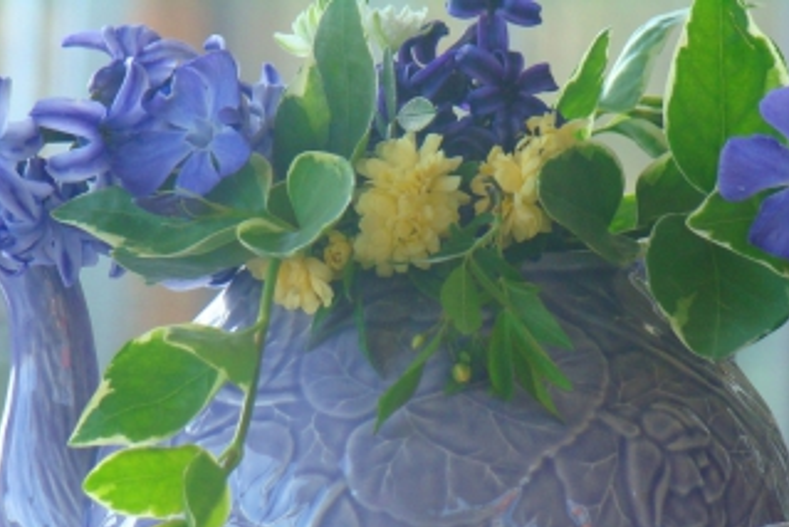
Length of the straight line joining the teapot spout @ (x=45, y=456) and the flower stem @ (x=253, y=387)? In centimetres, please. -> 10
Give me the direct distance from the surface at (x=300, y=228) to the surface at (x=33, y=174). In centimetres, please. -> 7
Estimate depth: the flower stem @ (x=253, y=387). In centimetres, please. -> 59
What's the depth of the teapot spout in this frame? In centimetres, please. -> 67
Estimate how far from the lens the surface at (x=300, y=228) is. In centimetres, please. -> 60
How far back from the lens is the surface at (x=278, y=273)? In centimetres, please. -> 61
